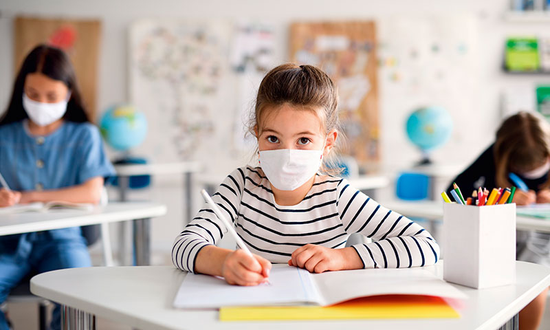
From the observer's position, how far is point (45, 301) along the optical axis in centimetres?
169

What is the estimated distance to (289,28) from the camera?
453 cm

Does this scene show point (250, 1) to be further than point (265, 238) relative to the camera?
Yes

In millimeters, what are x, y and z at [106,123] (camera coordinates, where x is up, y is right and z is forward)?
(296, -1200, 3812)

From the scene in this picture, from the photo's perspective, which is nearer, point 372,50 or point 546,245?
point 546,245

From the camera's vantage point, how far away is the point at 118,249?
4086 millimetres

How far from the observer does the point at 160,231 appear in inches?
182

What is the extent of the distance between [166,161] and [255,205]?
3503mm

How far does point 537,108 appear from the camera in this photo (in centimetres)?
434

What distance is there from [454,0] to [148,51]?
257cm

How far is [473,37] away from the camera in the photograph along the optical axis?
4.35 meters

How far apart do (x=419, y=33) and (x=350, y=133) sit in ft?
3.22

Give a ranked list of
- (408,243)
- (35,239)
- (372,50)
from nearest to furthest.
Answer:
(408,243) → (35,239) → (372,50)

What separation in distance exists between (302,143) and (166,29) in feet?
12.2

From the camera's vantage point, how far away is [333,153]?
138 centimetres

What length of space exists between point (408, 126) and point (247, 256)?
9.94ft

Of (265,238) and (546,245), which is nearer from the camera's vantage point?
(265,238)

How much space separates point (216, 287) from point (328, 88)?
1.80ft

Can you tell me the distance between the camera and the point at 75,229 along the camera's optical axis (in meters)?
1.82

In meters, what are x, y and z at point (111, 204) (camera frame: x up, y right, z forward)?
(-0.13, -0.55, 1.81)

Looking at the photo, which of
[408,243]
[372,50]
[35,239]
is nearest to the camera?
[408,243]

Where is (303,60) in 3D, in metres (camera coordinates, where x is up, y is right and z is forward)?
(0.87, 0.24, 4.47)

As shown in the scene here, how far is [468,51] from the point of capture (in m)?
4.35
